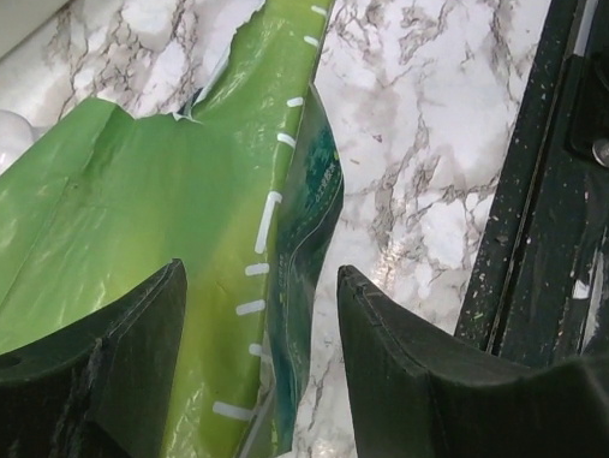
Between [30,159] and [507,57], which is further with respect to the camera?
[507,57]

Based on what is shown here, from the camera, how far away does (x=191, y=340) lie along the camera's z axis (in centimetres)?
14.5

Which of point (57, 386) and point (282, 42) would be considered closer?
point (57, 386)

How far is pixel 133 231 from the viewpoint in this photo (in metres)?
0.160

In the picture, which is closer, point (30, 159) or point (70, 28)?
point (30, 159)

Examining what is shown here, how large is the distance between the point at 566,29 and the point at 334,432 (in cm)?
43.6

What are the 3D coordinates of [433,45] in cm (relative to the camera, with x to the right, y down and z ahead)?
(11.8, -16.9, 43.4)

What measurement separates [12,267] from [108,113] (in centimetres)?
6.8

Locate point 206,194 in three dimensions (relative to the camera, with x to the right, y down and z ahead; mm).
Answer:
(-34, -12, 162)

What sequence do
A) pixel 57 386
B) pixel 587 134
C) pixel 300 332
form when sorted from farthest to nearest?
pixel 587 134 > pixel 300 332 > pixel 57 386

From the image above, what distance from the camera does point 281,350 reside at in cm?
19.7

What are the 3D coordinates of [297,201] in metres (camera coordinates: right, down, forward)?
(-0.004, -0.013, 0.217)

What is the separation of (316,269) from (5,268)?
0.167 meters

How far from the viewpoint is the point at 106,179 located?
0.169m

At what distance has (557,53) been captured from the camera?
0.459 metres

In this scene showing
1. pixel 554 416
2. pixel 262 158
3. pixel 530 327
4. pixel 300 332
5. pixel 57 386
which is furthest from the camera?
pixel 530 327

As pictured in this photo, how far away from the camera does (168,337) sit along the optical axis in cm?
12.7

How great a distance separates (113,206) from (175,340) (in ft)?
0.188

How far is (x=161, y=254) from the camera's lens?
157mm

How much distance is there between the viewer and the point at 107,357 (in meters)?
0.084

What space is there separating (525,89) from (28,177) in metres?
0.424

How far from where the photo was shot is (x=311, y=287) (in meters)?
0.284

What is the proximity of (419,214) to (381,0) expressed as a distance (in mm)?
212
